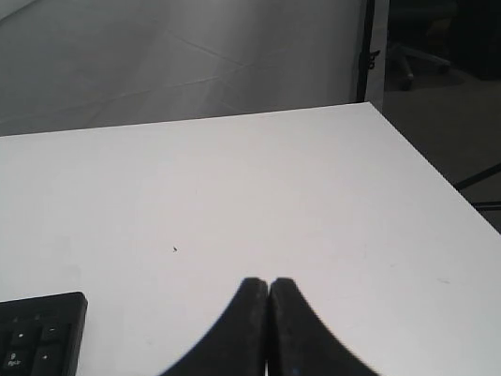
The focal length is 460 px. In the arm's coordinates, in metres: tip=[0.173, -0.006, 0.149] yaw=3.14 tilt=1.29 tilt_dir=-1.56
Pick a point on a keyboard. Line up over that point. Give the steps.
Keyboard: pixel (21, 342)
Where the gripper would land: below the image
Offset right in the image ≈ -0.156 m
Offset up in the image ≈ 0.108 m
Image right, in the arm's axes = (cos(yaw), sin(yaw)) = (cos(3.14), sin(3.14)) = (-1.000, 0.002)
Image up, in the arm's axes = (-sin(yaw), cos(yaw)) = (-0.002, -1.000)
Move = offset right · image right + offset up · image up = -0.156 · (-1.000, 0.002) + 0.108 · (-0.002, -1.000) = (0.156, -0.108) m
New position = tip + move = (0.173, -0.006) + (0.156, -0.108) = (0.329, -0.114) m
Distance to move = √(0.156² + (-0.108)²) = 0.190 m
Lined up before the move (within 0.02 m)? 0.190 ≥ 0.02, so no
